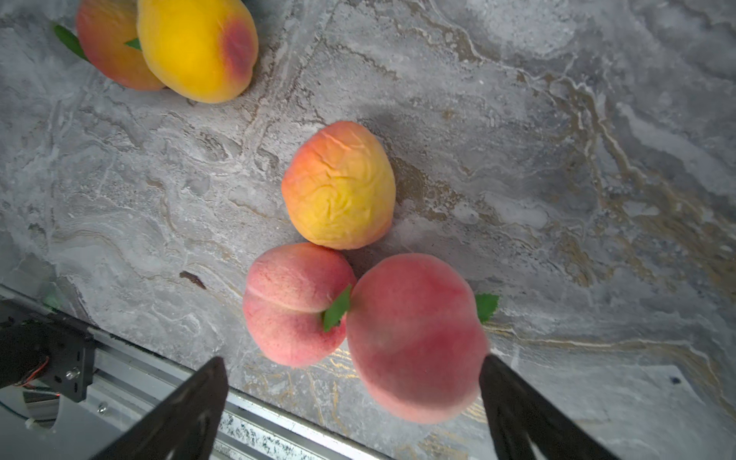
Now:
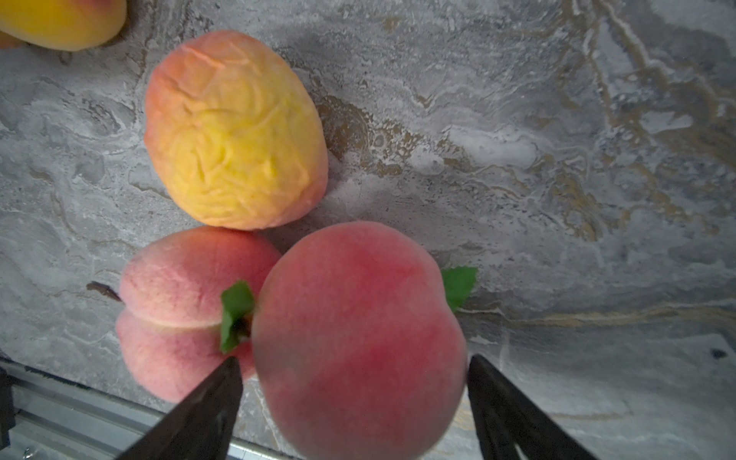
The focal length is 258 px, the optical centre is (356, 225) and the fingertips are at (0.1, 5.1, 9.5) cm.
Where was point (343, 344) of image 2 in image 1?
[420, 330]
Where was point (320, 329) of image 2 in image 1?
[405, 319]
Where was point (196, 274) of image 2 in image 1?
[312, 276]
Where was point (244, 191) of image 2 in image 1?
[350, 226]
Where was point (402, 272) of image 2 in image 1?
[454, 291]
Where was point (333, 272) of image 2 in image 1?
[413, 285]
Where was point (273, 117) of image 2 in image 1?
[376, 182]
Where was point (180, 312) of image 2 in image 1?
[302, 300]
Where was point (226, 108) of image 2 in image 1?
[352, 176]
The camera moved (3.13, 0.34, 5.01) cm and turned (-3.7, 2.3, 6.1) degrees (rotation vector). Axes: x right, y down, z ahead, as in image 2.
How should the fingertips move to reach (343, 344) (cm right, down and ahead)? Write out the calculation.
Same point in image 1: (420, 330)
Lens distortion: small
With the camera's turn undone = (420, 330) rotated by (3.7, -2.3, -6.1) degrees = (417, 304)
Shift in x = 417 - 343 = 74 px
Pixels from centre = 417 - 356 = 61 px
Depth = (focal length * move right - pixels from centre * move ahead) / shift = (258 * 3.13 - 61 * 5.01) / 74 = (807.54 - 305.61) / 74 = 501.93 / 74 = 6.8 cm
Right of the camera: about -0.3 cm
Down from the camera: about 2.9 cm
Offset = (right, down, depth) - fingertips = (-0.3, 2.9, 6.8) - (0.1, 5.1, 9.5) = (-0.4, -2.2, -2.7) cm
Between the fingers? no
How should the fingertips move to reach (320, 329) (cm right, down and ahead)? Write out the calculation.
Same point in image 1: (405, 319)
Lens distortion: small
With the camera's turn undone = (405, 319) rotated by (3.7, -2.3, -6.1) degrees = (402, 295)
Shift in x = 402 - 320 = 82 px
Pixels from centre = 402 - 356 = 46 px
Depth = (focal length * move right - pixels from centre * move ahead) / shift = (258 * 3.13 - 46 * 5.01) / 82 = (807.54 - 230.46) / 82 = 577.08 / 82 = 7.0 cm
Right of the camera: about -1.0 cm
Down from the camera: about 2.6 cm
Offset = (right, down, depth) - fingertips = (-1.0, 2.6, 7.0) - (0.1, 5.1, 9.5) = (-1.1, -2.5, -2.5) cm
Between the fingers? no
